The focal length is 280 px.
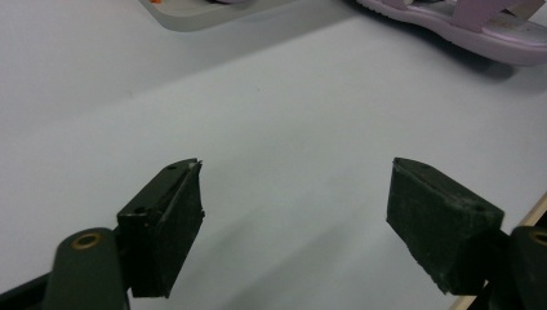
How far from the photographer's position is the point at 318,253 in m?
0.119

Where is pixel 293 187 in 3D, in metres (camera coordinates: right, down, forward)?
(0.010, 0.016, 0.138)

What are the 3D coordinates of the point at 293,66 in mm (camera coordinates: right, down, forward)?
(14, -62, 197)

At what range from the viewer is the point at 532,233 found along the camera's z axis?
61 mm

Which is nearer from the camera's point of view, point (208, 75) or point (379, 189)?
point (379, 189)

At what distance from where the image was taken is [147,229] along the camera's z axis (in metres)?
0.063

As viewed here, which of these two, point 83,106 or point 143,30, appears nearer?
point 83,106

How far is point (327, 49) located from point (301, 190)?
0.412 feet

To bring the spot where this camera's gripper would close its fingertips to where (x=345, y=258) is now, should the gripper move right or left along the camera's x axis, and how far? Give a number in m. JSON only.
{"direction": "right", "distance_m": 0.021}

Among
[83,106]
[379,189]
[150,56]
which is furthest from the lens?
[150,56]

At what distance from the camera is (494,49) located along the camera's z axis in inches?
7.50

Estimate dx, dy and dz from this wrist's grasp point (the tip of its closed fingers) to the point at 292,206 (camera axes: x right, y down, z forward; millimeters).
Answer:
(-1, 16, 18)

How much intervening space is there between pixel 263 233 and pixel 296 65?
0.125 m

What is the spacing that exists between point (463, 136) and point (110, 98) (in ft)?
0.698

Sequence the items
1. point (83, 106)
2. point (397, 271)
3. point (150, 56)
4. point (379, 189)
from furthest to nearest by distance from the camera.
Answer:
point (150, 56) > point (83, 106) > point (379, 189) > point (397, 271)

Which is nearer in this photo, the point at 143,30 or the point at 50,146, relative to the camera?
the point at 50,146

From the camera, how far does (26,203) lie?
0.123 metres

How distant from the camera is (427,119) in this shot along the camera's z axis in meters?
0.173

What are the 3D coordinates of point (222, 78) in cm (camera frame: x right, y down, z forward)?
(-3.4, -5.1, 18.4)

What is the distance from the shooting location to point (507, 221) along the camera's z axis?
0.132 meters

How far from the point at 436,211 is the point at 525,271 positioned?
0.021 metres

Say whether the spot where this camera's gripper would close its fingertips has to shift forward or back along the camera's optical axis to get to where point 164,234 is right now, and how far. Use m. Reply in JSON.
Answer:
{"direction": "back", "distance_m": 0.047}

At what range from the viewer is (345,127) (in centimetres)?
16.5

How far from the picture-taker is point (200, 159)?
14.4 centimetres

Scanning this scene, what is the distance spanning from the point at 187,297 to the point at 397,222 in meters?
0.081

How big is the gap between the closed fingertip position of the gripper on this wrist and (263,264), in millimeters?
40
